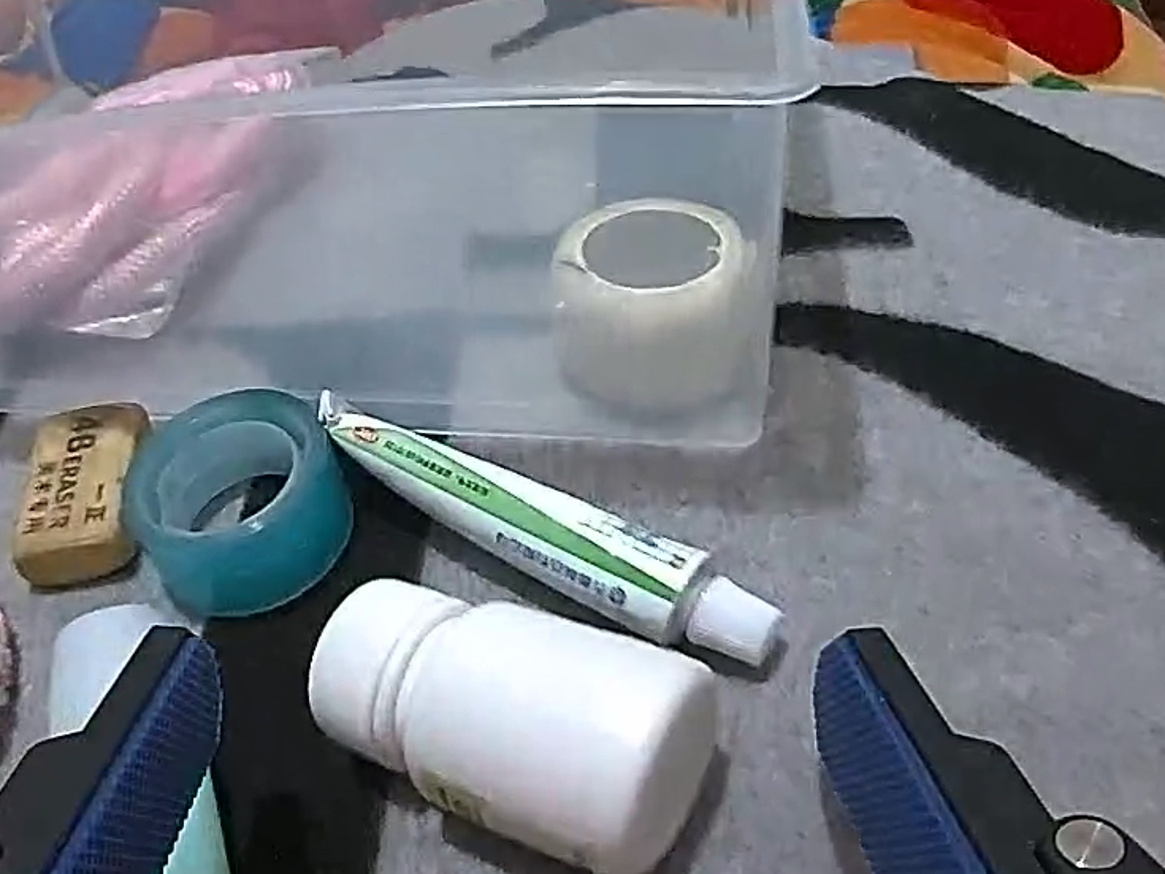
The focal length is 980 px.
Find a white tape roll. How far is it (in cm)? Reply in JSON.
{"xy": [655, 297], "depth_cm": 15.2}
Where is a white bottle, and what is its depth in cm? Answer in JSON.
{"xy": [533, 730], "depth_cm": 10.7}
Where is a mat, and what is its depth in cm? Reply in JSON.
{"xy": [1005, 614], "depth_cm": 13.5}
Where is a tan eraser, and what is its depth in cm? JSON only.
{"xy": [80, 497], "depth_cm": 17.2}
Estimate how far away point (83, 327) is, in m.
0.183
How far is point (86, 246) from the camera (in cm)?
16.6
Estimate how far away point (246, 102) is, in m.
0.141
